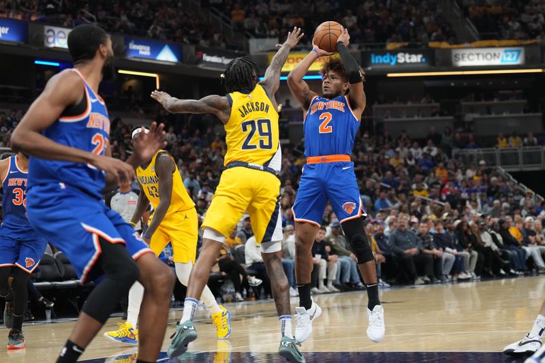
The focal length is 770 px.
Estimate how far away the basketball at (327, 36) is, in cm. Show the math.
Opposite edges: (332, 21), (325, 51)
Physical size ≈ 27.2 cm
Size in pixels = sqrt((332 - 325)^2 + (51 - 21)^2) = 31 px
Depth = focal length * physical size / size in pixels = 770 * 27.2 / 31 = 675.6 cm
